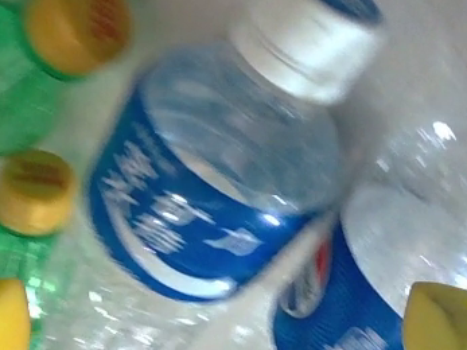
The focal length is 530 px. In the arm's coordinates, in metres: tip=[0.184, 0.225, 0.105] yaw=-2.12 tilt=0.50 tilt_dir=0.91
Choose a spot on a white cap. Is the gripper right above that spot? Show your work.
White cap: at (310, 37)
Spot straight below the gripper: (307, 188)
Offset right in the image ≈ -0.001 m
Offset up in the image ≈ 0.040 m
Image right, in the arm's axes = (cos(yaw), sin(yaw)) = (cos(-2.12), sin(-2.12)) = (-0.522, -0.853)
Image up, in the arm's axes = (-sin(yaw), cos(yaw)) = (0.853, -0.522)
Move = offset right × image right + offset up × image up = -0.001 × (-0.522, -0.853) + 0.040 × (0.853, -0.522) = (0.035, -0.020) m
Goal = tip + move = (0.184, 0.225) + (0.035, -0.020) = (0.219, 0.205) m
Distance to move = √(0.035² + (-0.020)²) = 0.040 m
Lined up (within 0.02 m)? 0.040 ≥ 0.02, so no
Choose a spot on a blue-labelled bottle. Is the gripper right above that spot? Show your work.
Blue-labelled bottle: at (220, 162)
Spot straight below the gripper: (307, 188)
Offset right in the image ≈ -0.017 m
Offset up in the image ≈ 0.009 m
Image right, in the arm's axes = (cos(yaw), sin(yaw)) = (cos(-2.12), sin(-2.12)) = (-0.522, -0.853)
Image up, in the arm's axes = (-sin(yaw), cos(yaw)) = (0.853, -0.522)
Move = offset right × image right + offset up × image up = -0.017 × (-0.522, -0.853) + 0.009 × (0.853, -0.522) = (0.017, 0.010) m
Goal = tip + move = (0.184, 0.225) + (0.017, 0.010) = (0.201, 0.235) m
Distance to move = √(0.017² + 0.010²) = 0.01972 m
Lined up (within 0.02 m)? 0.01972 < 0.02, so yes
